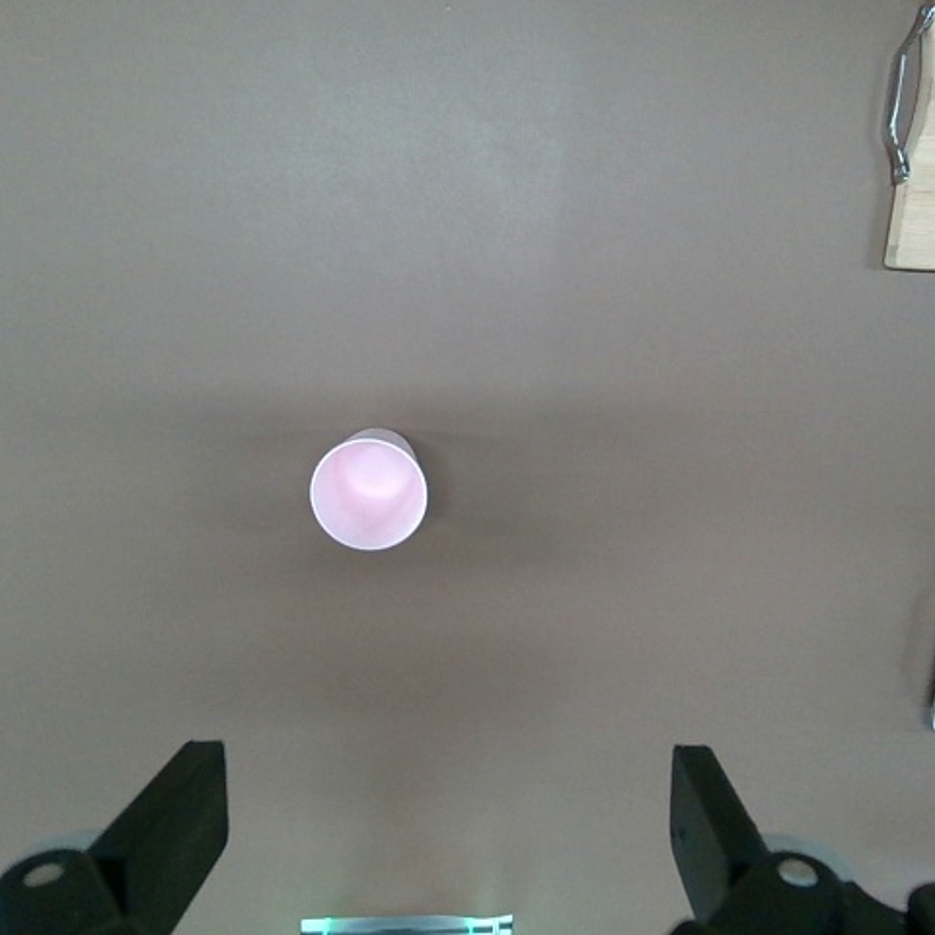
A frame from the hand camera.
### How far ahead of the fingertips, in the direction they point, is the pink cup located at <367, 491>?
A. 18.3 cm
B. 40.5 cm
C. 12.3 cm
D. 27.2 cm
B

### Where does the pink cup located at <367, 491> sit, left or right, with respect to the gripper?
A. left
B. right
A

